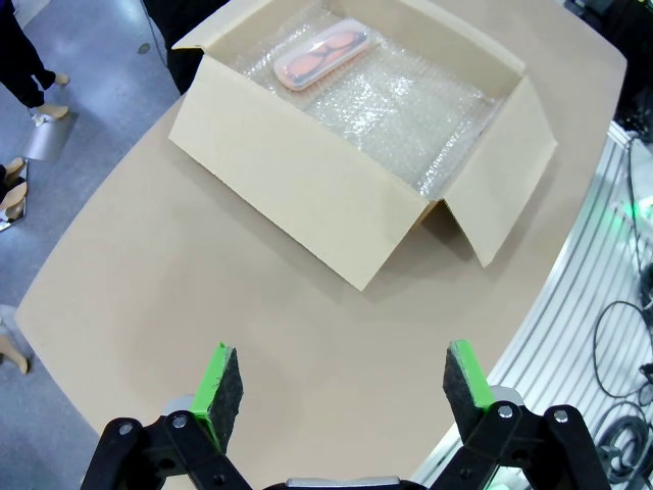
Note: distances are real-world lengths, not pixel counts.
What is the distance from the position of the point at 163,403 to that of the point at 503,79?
643mm

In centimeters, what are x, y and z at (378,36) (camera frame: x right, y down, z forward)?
(8.4, -34.4, 52.3)

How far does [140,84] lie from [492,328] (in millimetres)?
1774

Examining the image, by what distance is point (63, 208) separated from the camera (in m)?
1.355

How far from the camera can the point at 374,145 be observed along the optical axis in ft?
1.573

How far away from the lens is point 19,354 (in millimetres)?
1183

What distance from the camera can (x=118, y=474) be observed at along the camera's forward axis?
6.9 cm

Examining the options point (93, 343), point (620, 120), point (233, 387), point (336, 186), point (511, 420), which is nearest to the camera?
point (511, 420)

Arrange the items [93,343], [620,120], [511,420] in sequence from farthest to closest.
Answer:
[620,120]
[93,343]
[511,420]

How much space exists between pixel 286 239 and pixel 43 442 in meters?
1.624

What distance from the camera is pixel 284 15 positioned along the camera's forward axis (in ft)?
1.617

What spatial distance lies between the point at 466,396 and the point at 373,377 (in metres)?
0.342

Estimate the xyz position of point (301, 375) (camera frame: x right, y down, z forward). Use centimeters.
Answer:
(-2.9, 15.0, 42.8)

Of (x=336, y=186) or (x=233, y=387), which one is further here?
(x=336, y=186)

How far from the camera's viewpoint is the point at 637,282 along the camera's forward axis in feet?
1.972

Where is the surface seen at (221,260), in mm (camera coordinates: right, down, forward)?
(-133, 13, 459)

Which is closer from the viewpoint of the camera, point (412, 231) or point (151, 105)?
point (412, 231)

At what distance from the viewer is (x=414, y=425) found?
1.359ft

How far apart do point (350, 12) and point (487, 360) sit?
22.27 inches

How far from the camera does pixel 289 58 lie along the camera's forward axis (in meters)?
0.495

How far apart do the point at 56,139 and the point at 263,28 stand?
1.583 m

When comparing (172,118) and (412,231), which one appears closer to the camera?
(412,231)

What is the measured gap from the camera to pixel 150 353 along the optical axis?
1.412 ft
